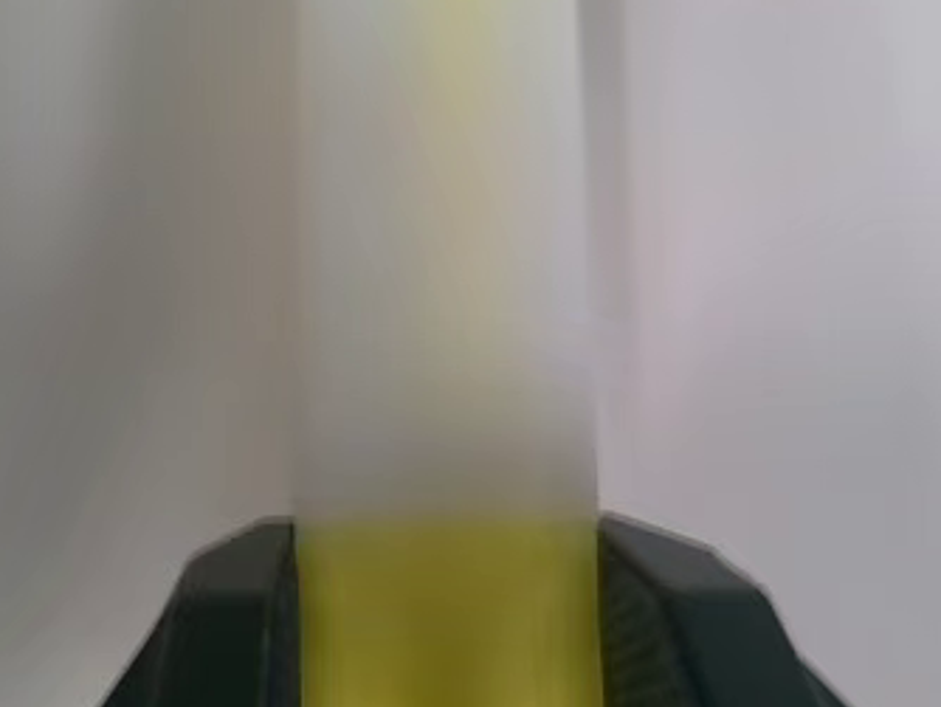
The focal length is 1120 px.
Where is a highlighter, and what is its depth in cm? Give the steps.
Pixel: (443, 336)
Endpoints: (300, 375), (584, 370)
Apparent span = sqrt((584 - 300)**2 + (375 - 370)**2) = 284 px
Physical span ~ 2.3 cm
Depth = focal length * physical span / apparent span = 1120 * 2.3 / 284 = 9.1 cm
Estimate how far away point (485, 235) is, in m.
0.09
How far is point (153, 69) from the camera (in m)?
0.13
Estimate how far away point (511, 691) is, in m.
0.09
